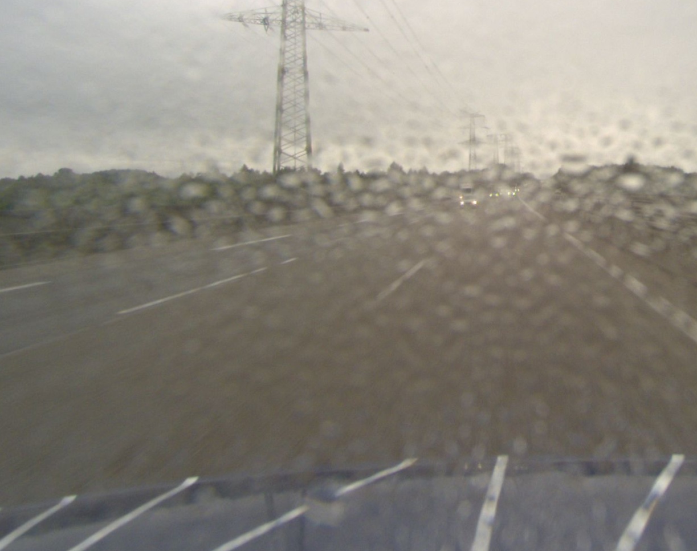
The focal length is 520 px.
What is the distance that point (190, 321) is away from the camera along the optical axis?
337 inches

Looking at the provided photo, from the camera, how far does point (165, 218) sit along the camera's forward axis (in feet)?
87.1

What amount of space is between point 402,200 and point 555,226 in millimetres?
47054

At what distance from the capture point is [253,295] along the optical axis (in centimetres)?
1033

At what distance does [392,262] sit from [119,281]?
231 inches

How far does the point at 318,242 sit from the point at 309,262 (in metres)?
6.07

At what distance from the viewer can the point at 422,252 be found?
15079 millimetres

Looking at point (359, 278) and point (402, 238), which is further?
point (402, 238)

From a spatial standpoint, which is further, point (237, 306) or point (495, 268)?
point (495, 268)

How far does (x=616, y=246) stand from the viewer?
1299 cm

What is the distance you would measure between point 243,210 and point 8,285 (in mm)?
19306

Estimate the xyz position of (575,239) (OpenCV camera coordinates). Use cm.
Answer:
(752, -104, 1614)

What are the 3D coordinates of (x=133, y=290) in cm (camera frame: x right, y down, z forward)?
(-385, 19, 1182)

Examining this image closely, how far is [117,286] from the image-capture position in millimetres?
12795

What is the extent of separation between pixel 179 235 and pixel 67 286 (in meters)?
13.3

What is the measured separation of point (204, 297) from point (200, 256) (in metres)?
7.44

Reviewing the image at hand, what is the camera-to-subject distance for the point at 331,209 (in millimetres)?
43130

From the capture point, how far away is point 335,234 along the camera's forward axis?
78.0ft

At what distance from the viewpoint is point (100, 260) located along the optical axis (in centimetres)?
1844

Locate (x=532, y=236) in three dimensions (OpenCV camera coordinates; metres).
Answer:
(6.79, -1.33, 18.34)

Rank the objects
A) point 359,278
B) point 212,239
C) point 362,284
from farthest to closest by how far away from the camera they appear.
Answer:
point 212,239
point 359,278
point 362,284

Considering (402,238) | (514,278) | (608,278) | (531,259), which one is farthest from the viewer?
(402,238)
